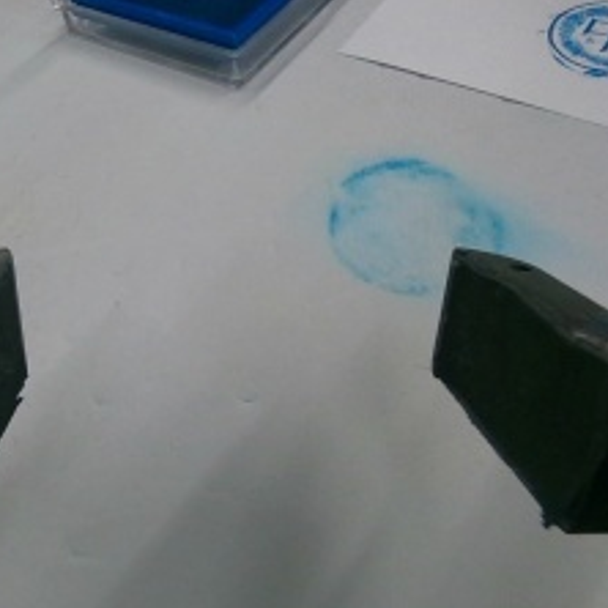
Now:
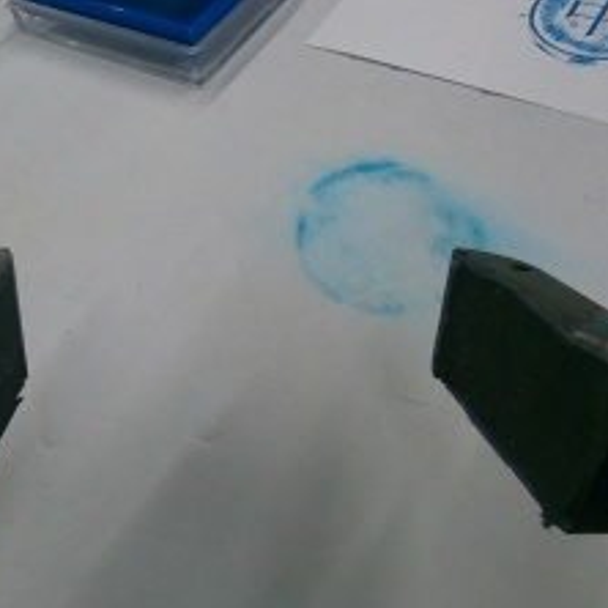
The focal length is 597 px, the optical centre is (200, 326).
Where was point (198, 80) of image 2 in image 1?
[238, 82]
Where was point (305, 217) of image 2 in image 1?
[337, 207]
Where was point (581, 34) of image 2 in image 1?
[597, 49]
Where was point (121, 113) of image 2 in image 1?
[166, 110]
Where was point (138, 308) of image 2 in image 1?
[182, 284]
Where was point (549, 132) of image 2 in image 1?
[565, 137]
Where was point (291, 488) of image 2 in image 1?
[323, 445]
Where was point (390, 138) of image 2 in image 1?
[417, 139]
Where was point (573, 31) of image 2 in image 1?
[589, 47]
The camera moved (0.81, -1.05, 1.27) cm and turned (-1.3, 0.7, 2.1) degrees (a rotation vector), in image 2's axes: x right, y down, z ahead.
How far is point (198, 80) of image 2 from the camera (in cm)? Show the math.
In image 1: (238, 82)
Lens distortion: small
Without the rotation = (238, 82) rotated by (1.3, -0.7, -2.1) degrees = (222, 65)
Parallax in x = 222 - 198 = 24 px
Pixels from centre = 222 - 200 = 22 px
Depth = (focal length * move right - pixels from centre * move ahead) / parallax = (597 * 0.81 - 22 * 1.27) / 24 = (483.57 - 27.94) / 24 = 455.63 / 24 = 19.0 cm
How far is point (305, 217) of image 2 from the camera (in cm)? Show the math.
In image 1: (337, 207)
Lens distortion: small
Without the rotation = (337, 207) rotated by (1.3, -0.7, -2.1) degrees = (325, 188)
Parallax in y = 188 - 217 = -29 px
Pixels from centre = 188 - 326 = -138 px
Depth = (focal length * move down - pixels from centre * move ahead) / parallax = (597 * (-1.05) - (-138) * 1.27) / (-29) = (-626.85 - (-175.26)) / (-29) = -451.59 / (-29) = 15.6 cm
